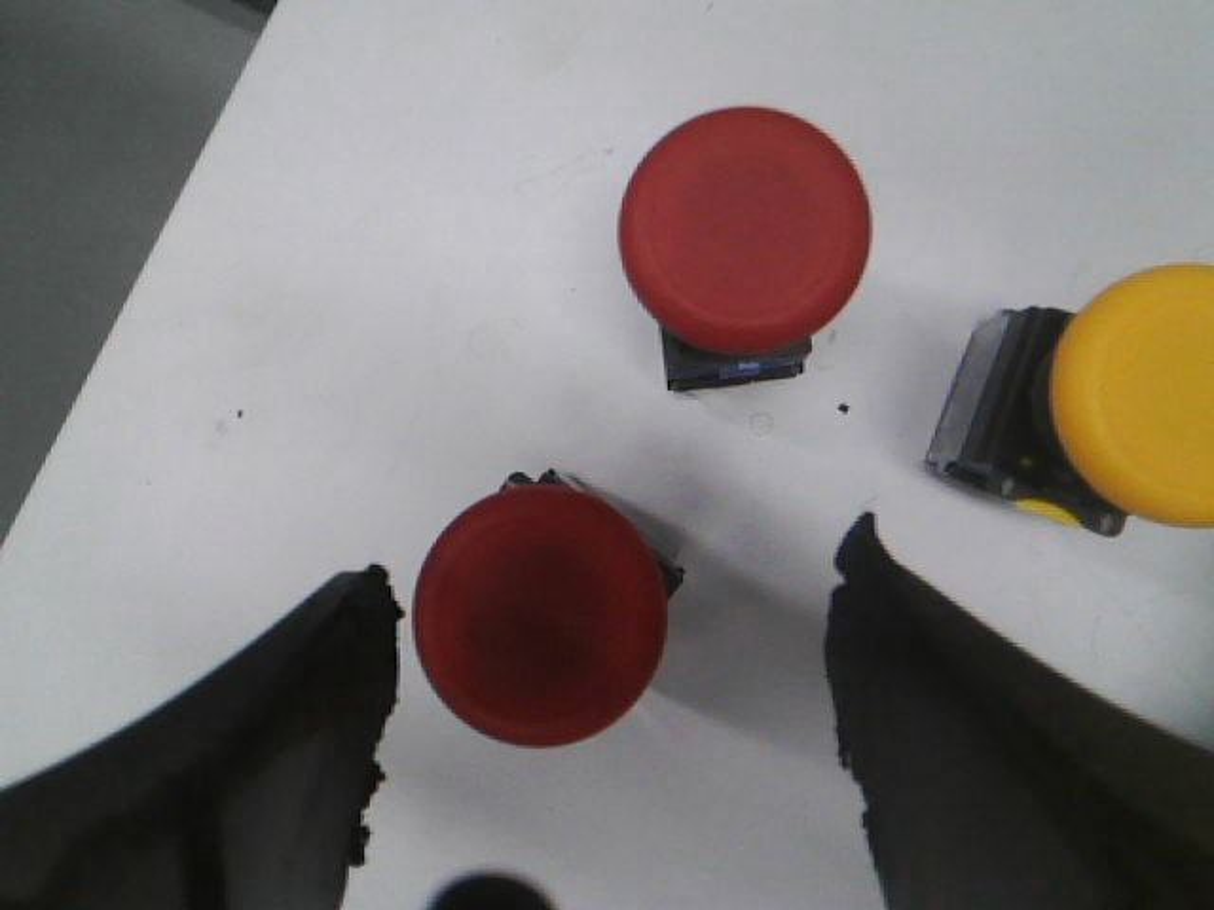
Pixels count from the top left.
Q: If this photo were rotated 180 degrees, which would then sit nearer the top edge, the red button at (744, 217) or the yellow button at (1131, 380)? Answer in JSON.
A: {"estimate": "the yellow button"}
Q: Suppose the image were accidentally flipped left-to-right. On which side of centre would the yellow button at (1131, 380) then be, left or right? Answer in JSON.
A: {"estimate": "left"}
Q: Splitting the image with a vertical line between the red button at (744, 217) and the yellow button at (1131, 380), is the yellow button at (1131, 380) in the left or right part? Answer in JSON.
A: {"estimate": "right"}
